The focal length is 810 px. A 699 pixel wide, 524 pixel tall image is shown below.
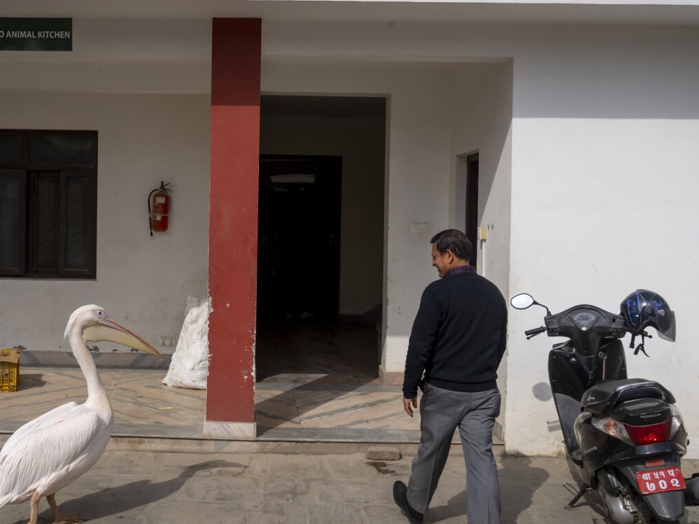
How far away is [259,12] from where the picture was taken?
6163 mm

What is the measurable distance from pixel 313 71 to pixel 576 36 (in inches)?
118

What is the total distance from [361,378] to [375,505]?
3.53m

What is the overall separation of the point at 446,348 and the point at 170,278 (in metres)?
5.39

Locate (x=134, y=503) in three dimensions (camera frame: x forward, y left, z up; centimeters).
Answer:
(521, 140, -157)

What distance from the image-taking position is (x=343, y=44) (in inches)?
255

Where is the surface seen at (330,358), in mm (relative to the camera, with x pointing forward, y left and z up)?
(9969, 240, -1186)

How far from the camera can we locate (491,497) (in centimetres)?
436

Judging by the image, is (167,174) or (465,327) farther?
(167,174)

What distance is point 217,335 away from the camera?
20.7ft

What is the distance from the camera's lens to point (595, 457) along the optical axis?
187 inches

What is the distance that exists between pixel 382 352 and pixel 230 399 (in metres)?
2.73

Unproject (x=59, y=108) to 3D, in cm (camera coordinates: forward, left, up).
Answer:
(903, 328, 173)

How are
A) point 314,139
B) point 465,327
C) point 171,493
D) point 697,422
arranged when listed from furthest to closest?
point 314,139
point 697,422
point 171,493
point 465,327

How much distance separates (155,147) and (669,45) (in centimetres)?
542

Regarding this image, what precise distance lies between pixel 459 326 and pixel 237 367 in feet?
8.03

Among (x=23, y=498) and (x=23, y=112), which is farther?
(x=23, y=112)

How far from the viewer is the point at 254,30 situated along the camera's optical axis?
6277 mm

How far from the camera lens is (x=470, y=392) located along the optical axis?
4483 millimetres

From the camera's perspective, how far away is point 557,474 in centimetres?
613

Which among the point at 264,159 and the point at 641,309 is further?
the point at 264,159

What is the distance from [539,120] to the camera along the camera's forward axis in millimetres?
6434

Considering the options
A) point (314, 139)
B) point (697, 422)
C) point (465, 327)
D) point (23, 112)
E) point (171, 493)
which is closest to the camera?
point (465, 327)
